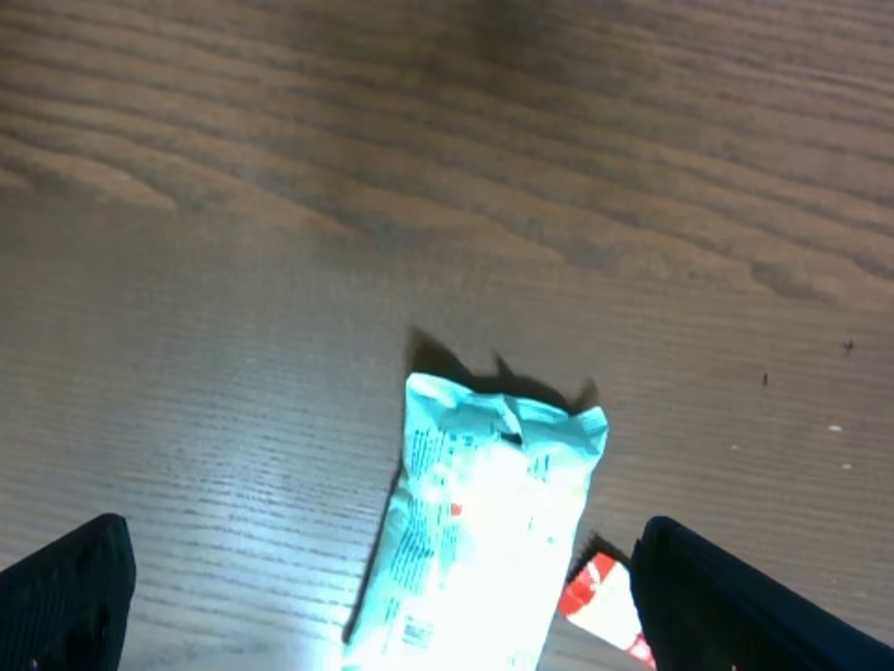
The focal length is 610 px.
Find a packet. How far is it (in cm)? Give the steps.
Location: (500, 455)
Endpoints: (384, 519), (568, 561)
Size in the image = √((568 - 384)² + (561 - 519)²) = 189 px
Real size ≈ 7.5 cm
Depth = focal length × real size / size in the image = 610 × 7.5 / 189 = 24.2 cm
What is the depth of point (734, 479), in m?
0.261
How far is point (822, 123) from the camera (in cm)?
24.9
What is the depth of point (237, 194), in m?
0.248
